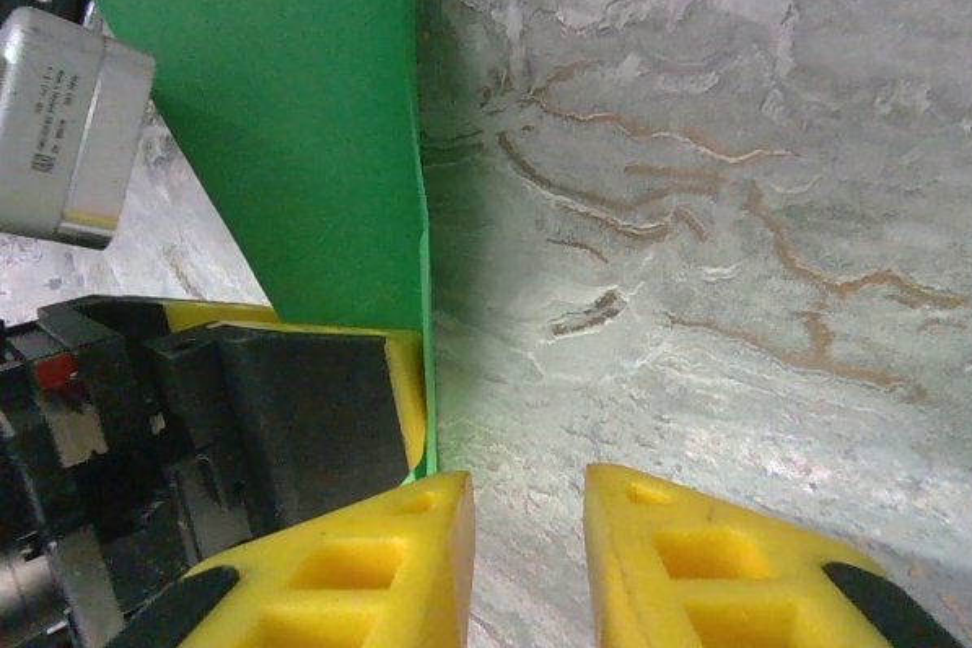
The fingertips would come level with the green paper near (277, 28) after a forward move of 4.6 in.
To aim directly at the green paper, the end effector must shift, in its own camera frame, up.
